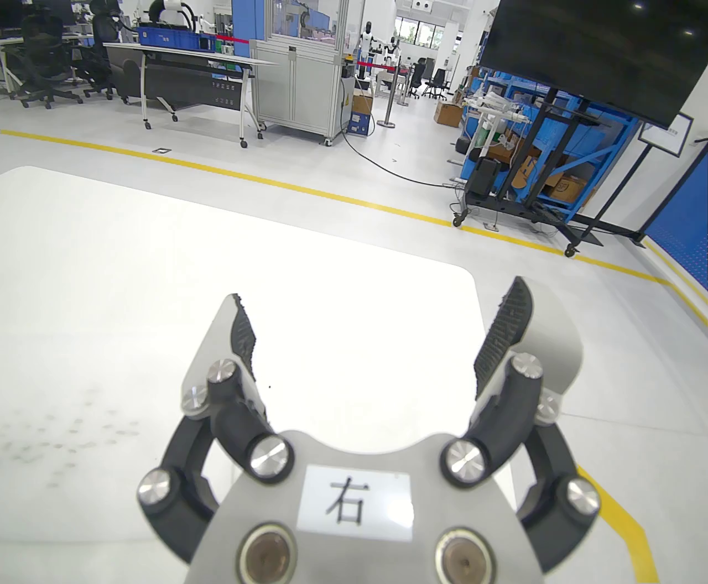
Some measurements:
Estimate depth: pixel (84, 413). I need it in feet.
0.7 ft
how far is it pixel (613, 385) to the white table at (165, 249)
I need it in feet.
5.9 ft
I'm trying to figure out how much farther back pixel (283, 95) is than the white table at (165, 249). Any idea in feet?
7.9 ft
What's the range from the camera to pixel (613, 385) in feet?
3.9 ft
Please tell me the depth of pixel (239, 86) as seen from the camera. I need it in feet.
8.2 ft
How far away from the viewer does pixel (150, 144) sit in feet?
7.7 ft
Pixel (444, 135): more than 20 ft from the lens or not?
nope
